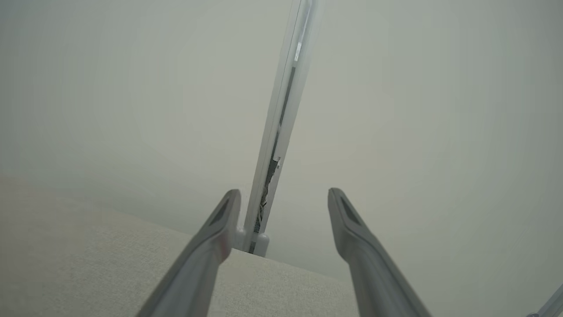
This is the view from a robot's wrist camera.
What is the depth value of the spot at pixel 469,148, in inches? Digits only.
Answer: 20.9
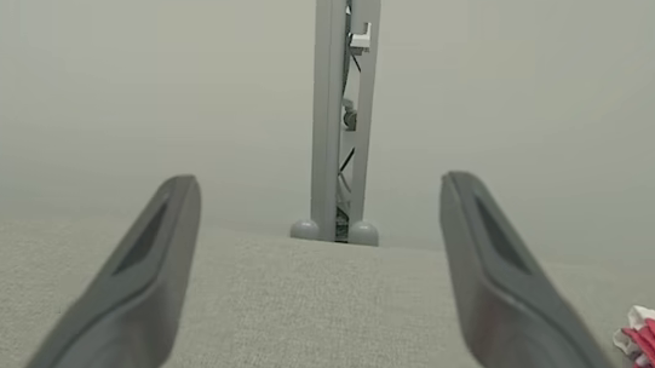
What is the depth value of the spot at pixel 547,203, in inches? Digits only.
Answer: 29.1
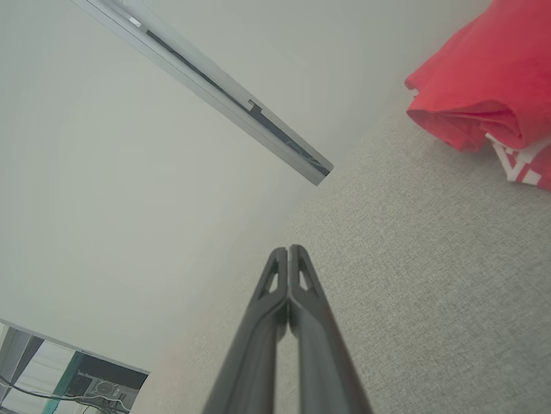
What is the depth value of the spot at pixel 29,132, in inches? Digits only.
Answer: 22.8
